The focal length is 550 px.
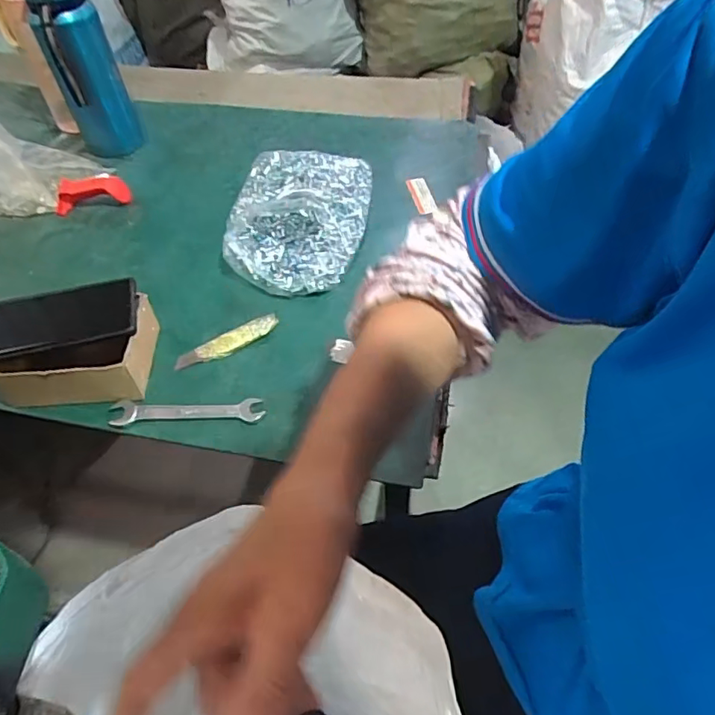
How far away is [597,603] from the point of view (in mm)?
319

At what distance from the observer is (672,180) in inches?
8.45

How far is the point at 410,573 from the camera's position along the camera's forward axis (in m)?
0.517

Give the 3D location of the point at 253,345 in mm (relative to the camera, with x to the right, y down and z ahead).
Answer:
(-105, -12, 552)

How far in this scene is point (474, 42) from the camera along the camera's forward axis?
4.967 feet

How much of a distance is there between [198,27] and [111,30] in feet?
1.324

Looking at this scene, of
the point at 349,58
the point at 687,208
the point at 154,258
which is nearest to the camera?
the point at 687,208

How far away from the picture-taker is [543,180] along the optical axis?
27.6 centimetres

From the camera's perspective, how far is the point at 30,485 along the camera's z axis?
1.115 m

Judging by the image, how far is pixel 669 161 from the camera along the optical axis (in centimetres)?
21.3

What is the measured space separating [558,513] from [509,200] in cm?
23.0

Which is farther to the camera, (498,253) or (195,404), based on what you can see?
(195,404)

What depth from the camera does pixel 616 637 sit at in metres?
0.303

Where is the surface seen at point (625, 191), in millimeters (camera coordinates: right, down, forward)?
(115, -71, 236)

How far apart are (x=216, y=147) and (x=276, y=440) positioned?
1.523ft

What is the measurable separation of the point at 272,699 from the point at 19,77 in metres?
0.868

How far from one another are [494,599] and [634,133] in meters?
0.329

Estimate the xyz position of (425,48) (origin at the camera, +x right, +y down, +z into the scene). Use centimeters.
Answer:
(19.2, -86.7, 154.3)

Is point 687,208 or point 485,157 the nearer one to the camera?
point 687,208

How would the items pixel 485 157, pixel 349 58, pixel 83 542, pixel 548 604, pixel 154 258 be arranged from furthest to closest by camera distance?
pixel 349 58
pixel 83 542
pixel 485 157
pixel 154 258
pixel 548 604

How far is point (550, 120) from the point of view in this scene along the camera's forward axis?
3.835ft

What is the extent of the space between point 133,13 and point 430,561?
5.620 ft
